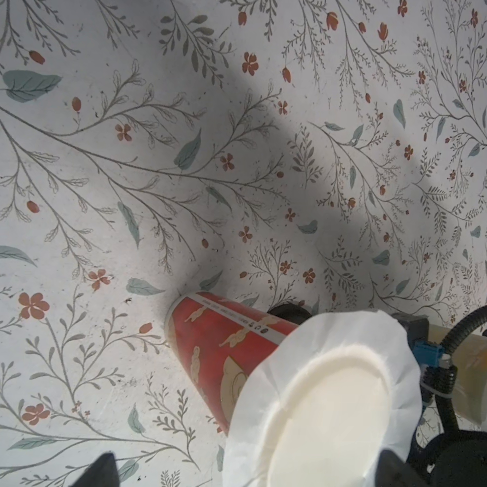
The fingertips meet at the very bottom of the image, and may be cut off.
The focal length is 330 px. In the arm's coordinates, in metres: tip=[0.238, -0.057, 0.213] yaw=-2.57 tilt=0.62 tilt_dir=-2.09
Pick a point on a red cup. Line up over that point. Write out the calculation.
Red cup: pixel (223, 335)
Where the gripper would land: (109, 306)
Offset right in the picture ≈ 0.047 m
Offset up in the picture ≈ -0.002 m
Picture right, in the arm's axes = (cos(yaw), sin(yaw)) = (cos(-2.57), sin(-2.57)) = (-0.841, -0.541)
Picture up, in the arm's axes = (-sin(yaw), cos(yaw)) = (0.541, -0.841)
Move = offset right × picture right + offset up × picture up = 0.047 × (-0.841, -0.541) + (-0.002) × (0.541, -0.841) = (-0.041, -0.024) m
New position = tip + move = (0.238, -0.057) + (-0.041, -0.024) = (0.197, -0.081) m
Distance to move = √((-0.041)² + (-0.024)²) = 0.048 m
Lined up before moving (within 0.02 m)? 0.048 ≥ 0.02, so no
